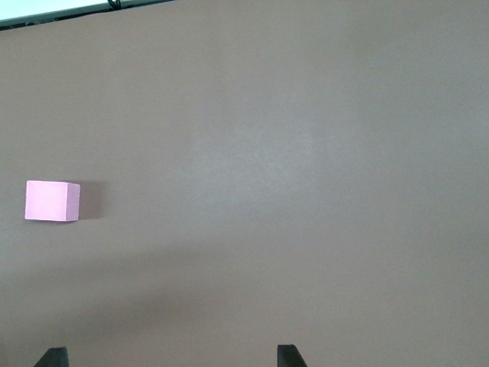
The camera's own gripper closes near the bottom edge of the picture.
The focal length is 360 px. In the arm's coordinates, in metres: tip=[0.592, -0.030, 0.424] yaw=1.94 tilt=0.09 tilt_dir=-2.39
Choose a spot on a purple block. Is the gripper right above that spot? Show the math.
Purple block: pixel (51, 201)
Going straight down, the gripper lands at: (197, 249)
Error right in the image ≈ -0.215 m
Error up in the image ≈ 0.081 m
Image right, in the arm's axes = (cos(yaw), sin(yaw)) = (cos(1.94), sin(1.94)) = (-0.361, 0.933)
Image up, in the arm's axes = (-sin(yaw), cos(yaw)) = (-0.933, -0.361)
Move = error right × image right + error up × image up = -0.215 × (-0.361, 0.933) + 0.081 × (-0.933, -0.361) = (0.002, -0.230) m
New position = tip + move = (0.592, -0.030) + (0.002, -0.230) = (0.594, -0.260) m
Length of the move = √(0.002² + (-0.230)²) = 0.230 m
Lined up (within 0.02 m)? 0.230 ≥ 0.02, so no
